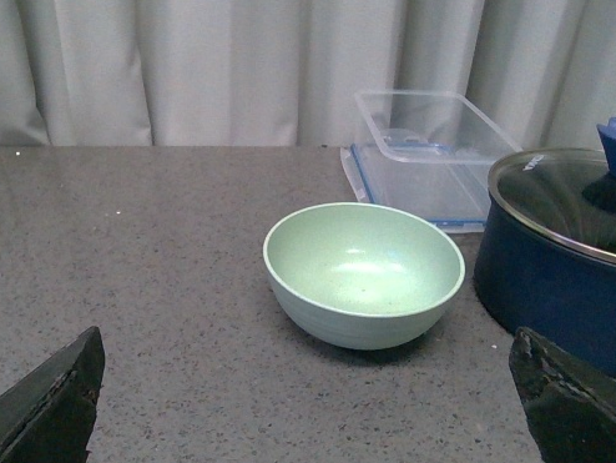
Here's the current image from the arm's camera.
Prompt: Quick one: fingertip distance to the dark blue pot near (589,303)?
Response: 286 mm.

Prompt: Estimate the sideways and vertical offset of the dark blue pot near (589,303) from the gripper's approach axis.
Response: 198 mm to the right and 124 mm down.

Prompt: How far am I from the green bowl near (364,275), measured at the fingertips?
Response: 311 mm.

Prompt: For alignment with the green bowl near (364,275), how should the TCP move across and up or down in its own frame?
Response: 78 mm to the right and 163 mm down.

